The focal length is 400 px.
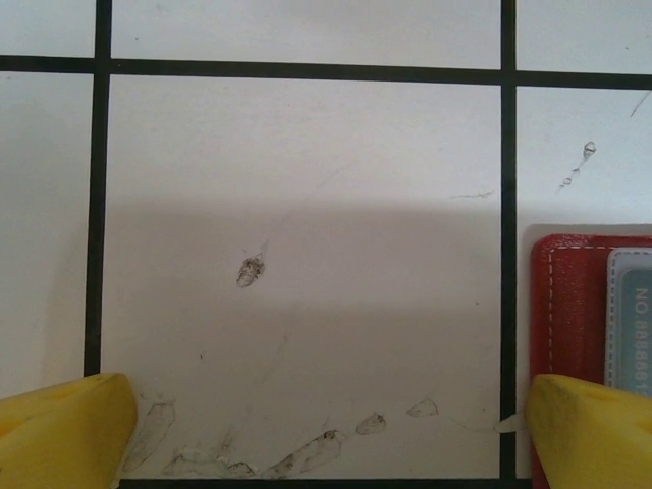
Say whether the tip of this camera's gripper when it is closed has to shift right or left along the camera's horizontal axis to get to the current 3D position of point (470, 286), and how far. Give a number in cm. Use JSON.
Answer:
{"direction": "right", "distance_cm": 3.4}

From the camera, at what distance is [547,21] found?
0.10 metres

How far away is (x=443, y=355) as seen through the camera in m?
0.10

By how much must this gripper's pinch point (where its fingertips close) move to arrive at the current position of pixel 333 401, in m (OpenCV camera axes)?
(0.001, 0.003, 0.002)

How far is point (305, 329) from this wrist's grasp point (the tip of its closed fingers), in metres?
0.02

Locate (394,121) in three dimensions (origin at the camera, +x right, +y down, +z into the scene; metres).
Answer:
(0.017, -0.031, 0.098)

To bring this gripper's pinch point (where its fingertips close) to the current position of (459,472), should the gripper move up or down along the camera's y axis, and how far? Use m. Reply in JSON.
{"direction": "down", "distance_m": 0.020}

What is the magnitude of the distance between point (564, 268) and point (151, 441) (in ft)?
0.35

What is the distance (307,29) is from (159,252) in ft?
0.21

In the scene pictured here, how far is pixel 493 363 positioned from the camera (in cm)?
9.7

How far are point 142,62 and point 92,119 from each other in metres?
0.02

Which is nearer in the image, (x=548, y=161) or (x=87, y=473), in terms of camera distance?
(x=87, y=473)

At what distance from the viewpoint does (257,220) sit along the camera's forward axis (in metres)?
0.10

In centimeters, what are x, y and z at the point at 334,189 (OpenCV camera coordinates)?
(0.3, -1.4, 9.7)

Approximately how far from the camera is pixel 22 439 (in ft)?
0.20

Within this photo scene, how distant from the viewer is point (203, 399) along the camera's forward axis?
9.5 cm

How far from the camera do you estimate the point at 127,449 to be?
0.09m

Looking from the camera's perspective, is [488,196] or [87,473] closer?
[87,473]

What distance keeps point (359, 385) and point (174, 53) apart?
92 mm

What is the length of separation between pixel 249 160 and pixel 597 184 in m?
0.09

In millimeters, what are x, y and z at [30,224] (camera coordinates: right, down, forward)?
(-70, -5, 95)

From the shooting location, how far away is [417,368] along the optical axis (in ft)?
0.32

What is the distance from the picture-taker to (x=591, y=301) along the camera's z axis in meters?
0.10

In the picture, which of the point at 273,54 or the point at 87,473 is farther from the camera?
the point at 273,54

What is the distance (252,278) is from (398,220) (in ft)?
0.12
